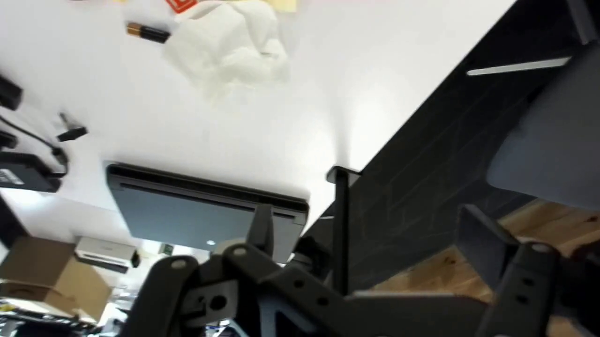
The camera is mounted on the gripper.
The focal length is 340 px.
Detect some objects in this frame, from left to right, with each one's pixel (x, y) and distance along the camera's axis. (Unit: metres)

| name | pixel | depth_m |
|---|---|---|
| black power adapter | [19, 171] | 0.674 |
| cardboard box | [50, 265] | 1.015 |
| white device | [87, 248] | 1.000 |
| gray laptop | [161, 207] | 0.732 |
| white crumpled tissue | [222, 46] | 0.416 |
| gray chair | [552, 154] | 0.837 |

